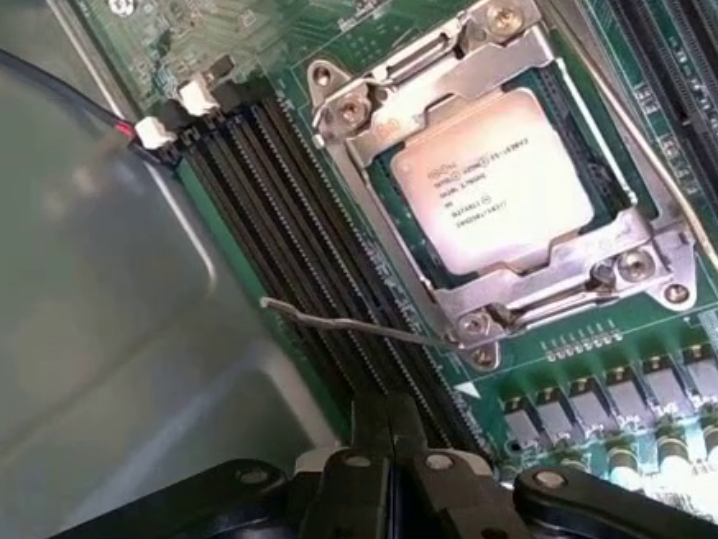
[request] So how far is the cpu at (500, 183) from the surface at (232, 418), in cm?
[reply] Just about 10.7 cm.
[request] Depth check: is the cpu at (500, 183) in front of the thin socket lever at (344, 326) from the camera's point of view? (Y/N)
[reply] Y
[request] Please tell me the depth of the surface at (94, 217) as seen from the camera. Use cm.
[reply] I'd estimate 18.2 cm.
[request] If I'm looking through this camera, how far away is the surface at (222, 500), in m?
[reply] The depth is 0.098 m.
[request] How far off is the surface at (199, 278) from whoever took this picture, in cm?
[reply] Close to 20.8 cm.
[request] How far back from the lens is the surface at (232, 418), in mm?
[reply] 201 mm, roughly.
